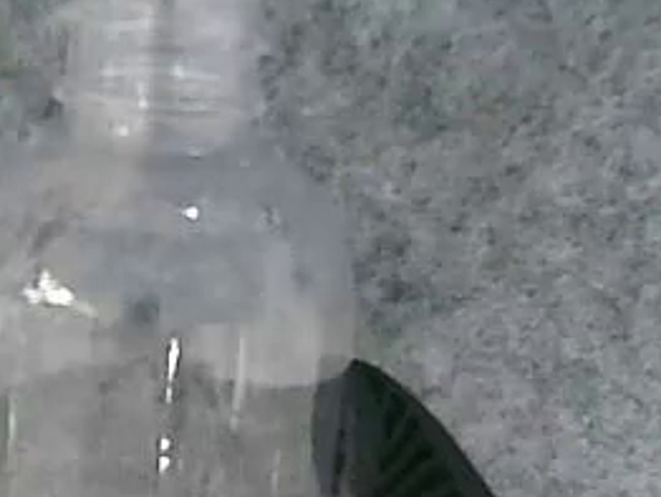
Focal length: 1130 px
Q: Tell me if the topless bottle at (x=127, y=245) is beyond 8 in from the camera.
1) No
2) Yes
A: 1
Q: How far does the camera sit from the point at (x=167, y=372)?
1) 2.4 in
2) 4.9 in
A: 2
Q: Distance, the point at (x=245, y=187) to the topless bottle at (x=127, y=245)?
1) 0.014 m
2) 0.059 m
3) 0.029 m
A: 1
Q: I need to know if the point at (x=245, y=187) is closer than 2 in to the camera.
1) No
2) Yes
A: 1
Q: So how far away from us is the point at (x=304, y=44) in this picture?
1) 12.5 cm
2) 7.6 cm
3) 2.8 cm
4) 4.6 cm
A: 1
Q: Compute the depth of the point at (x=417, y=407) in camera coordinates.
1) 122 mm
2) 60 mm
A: 1
